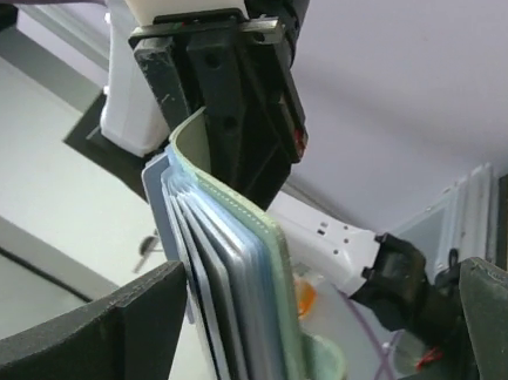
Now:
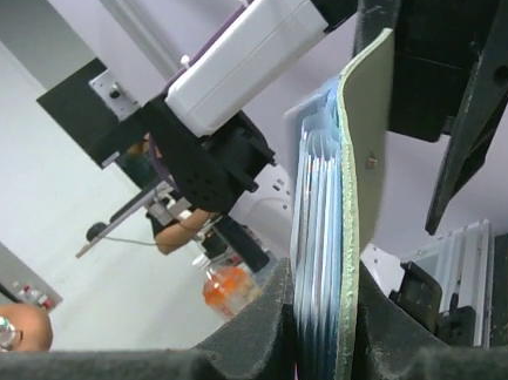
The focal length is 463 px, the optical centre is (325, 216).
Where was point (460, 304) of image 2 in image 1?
[461, 258]
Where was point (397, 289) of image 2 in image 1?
[370, 265]
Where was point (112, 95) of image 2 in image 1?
hidden
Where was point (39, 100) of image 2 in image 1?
[65, 140]
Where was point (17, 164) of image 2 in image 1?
[83, 194]
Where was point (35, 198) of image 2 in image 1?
[106, 221]
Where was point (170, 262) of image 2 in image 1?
hidden
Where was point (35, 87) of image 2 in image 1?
hidden
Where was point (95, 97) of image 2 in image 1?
hidden
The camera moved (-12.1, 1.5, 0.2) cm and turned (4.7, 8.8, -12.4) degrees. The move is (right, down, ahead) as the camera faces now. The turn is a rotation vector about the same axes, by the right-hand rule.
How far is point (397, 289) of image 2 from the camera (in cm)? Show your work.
Match in image 1: (370, 265)
Lens distortion: small
Corrected for the turn = (370, 265) rotated by (-4.7, -8.8, 12.4) degrees = (284, 304)
Parallax in x = 284 − 397 = -113 px
Pixels from centre = 284 − 325 = -41 px
Depth = (focal length × move right − pixels from centre × move ahead) / parallax = (463 × (-12.1) − (-41) × 0.2) / (-113) = (-5602.3 − (-8.2)) / (-113) = -5594.1 / (-113) = 49.5 cm
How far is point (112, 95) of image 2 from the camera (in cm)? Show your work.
Match in image 1: hidden, so can't triangulate
Estimated depth ≈ 118.1 cm
